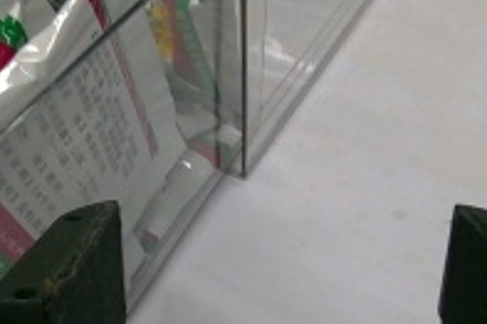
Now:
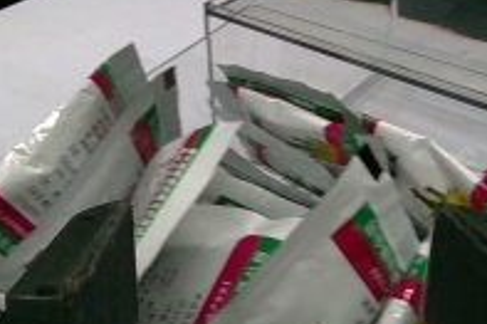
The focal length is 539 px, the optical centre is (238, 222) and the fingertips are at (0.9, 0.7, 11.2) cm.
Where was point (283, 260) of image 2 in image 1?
out of view
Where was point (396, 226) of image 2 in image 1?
[13, 1]
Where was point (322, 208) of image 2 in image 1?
out of view
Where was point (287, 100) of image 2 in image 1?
out of view
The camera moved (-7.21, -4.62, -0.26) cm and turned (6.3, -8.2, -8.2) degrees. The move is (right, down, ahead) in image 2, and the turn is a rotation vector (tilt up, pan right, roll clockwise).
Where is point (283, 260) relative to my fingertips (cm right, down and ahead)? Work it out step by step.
Match in image 1: out of view, so can't triangulate
Depth by eye ≈ 12.7 cm
Right of the camera = (x − centre x) × depth / focal length = (283 − 238) × 12.7 / 539 = 1.1 cm
Down from the camera = (y − centre y) × depth / focal length = (260 − 222) × 12.7 / 539 = 0.9 cm
Offset = (right, down, depth) − fingertips = (1.1, 0.9, 12.7) − (0.9, 0.7, 11.2) = (0.2, 0.2, 1.5) cm
If I closed now, would that point be between the fingertips? maybe
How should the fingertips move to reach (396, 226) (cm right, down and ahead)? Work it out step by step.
Match in image 1: (13, 1)
Lens distortion: small
With the camera's turn undone = (13, 1) rotated by (-6.3, 8.2, 8.2) degrees = (132, 53)
Disparity in x = 132 − 396 = -264 px
Pixels from centre = 132 − 238 = -106 px
Depth = (focal length × move right − pixels from centre × move ahead) / disparity = (539 × (-7.21) − (-106) × (-0.26)) / (-264) = (-3886.19 − 27.56) / (-264) = -3913.75 / (-264) = 14.8 cm
Right of the camera = (x − centre x) × depth / focal length = (396 − 238) × 14.8 / 539 = 4.3 cm
Down from the camera = (y − centre y) × depth / focal length = (226 − 222) × 14.8 / 539 = 0.1 cm
Offset = (right, down, depth) − fingertips = (4.3, 0.1, 14.8) − (0.9, 0.7, 11.2) = (3.4, -0.6, 3.6) cm
If I closed now, would that point be between the fingertips? no
